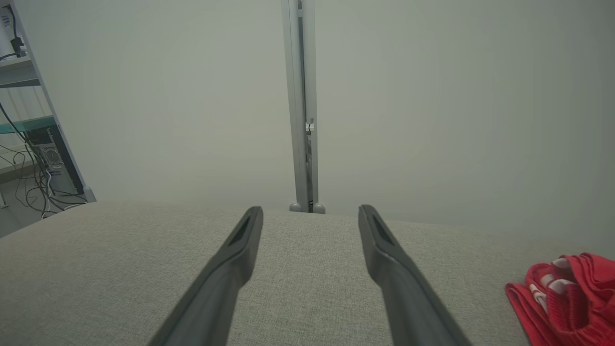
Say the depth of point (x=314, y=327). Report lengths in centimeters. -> 22 centimeters
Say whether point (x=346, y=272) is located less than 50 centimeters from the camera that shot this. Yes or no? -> yes
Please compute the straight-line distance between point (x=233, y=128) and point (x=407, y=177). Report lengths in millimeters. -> 519 millimeters
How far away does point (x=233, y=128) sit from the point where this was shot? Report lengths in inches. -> 28 inches
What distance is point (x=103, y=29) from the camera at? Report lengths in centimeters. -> 68 centimeters
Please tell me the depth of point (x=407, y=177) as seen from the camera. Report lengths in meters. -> 0.63 meters
